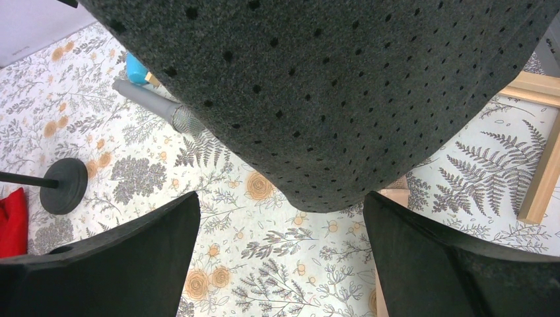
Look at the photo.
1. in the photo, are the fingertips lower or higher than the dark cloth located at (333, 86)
lower
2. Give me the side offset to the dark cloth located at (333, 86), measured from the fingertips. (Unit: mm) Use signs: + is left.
-28
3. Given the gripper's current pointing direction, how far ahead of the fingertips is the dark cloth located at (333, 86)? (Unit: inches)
2.0
